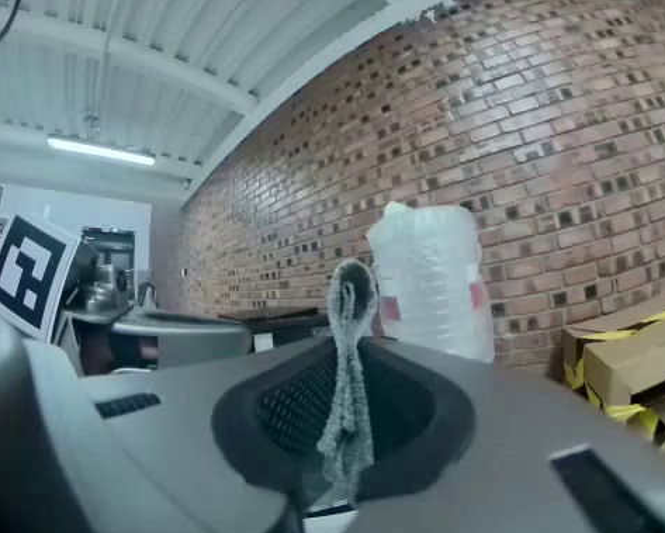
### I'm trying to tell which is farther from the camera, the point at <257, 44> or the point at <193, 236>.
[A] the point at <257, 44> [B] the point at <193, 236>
[B]

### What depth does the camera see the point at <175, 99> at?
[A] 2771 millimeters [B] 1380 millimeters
[B]

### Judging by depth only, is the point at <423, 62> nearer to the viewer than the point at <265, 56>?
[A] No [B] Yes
[B]

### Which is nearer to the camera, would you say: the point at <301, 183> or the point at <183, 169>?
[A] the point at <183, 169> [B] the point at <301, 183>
[B]

